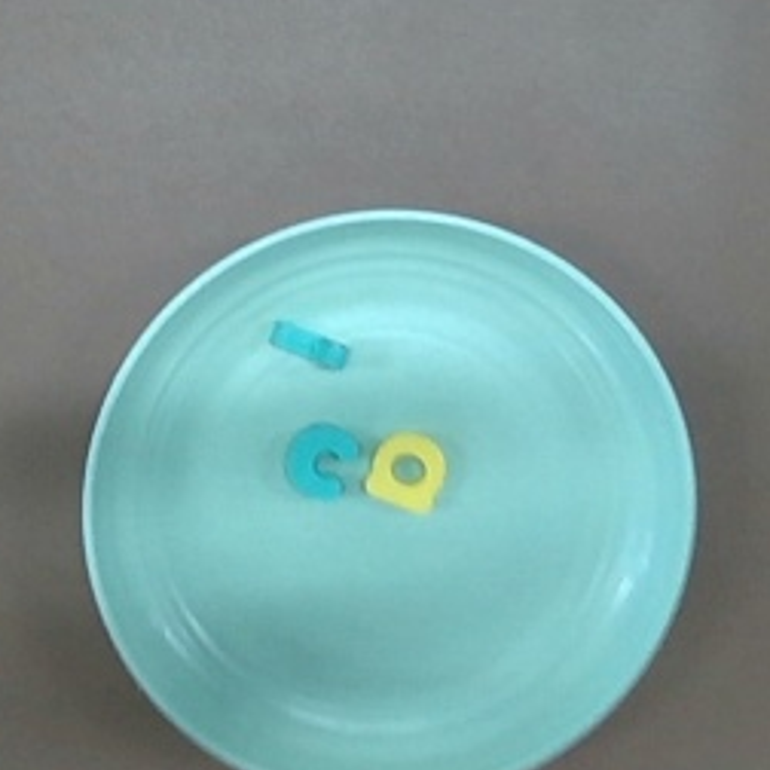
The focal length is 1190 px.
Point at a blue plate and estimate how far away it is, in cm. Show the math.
Location: (362, 646)
Endpoints: (175, 722), (603, 294)
Span in pixels = √((603 - 175)² + (722 - 294)²) = 605 px
Physical span ≈ 19.5 cm
Depth = focal length · physical span / span in pixels = 1190 · 19.5 / 605 = 38.4 cm
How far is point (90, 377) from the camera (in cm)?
39.4
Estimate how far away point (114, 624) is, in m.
0.384
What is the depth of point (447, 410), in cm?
39.2
